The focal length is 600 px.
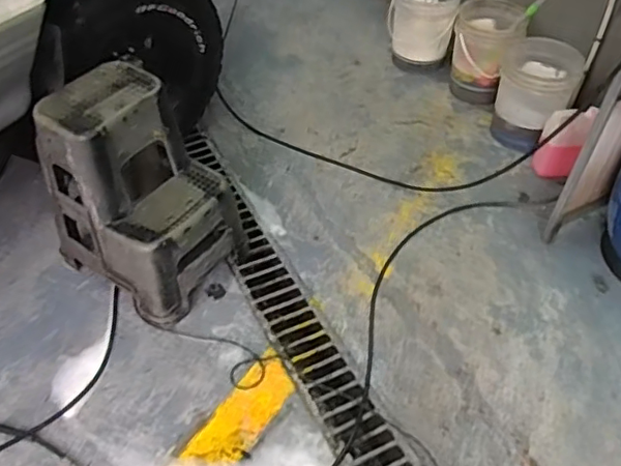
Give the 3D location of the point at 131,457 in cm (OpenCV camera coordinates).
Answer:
(-48.5, 60.8, 164.0)

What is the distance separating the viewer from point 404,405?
178.9cm

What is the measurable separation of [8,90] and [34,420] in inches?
37.90

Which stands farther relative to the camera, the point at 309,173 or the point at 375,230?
the point at 309,173

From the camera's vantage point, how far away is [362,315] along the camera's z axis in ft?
6.633

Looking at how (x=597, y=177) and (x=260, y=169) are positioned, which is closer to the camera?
(x=597, y=177)

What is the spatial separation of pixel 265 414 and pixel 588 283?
1.212 metres

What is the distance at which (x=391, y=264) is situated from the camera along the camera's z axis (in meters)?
2.157

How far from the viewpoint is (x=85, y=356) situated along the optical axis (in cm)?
183.8

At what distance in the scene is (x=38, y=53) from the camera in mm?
1811

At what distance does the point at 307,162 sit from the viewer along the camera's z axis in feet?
8.378

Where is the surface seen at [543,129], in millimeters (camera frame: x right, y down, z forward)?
(931, -411, 2365)

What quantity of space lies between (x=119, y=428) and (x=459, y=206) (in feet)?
4.759

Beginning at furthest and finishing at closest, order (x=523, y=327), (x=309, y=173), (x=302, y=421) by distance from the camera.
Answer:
(x=309, y=173)
(x=523, y=327)
(x=302, y=421)

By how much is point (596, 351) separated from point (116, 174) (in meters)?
1.594

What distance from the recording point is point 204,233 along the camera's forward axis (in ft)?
6.172

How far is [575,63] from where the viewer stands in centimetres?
244.9

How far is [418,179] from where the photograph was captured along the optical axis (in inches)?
96.50

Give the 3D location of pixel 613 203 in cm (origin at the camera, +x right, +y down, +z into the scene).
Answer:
(101.0, -9.9, 198.3)

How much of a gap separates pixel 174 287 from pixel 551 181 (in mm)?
1613

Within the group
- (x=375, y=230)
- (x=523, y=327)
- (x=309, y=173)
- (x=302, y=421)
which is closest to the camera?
(x=302, y=421)

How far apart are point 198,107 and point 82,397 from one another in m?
1.358

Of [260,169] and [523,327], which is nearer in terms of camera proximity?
[523,327]
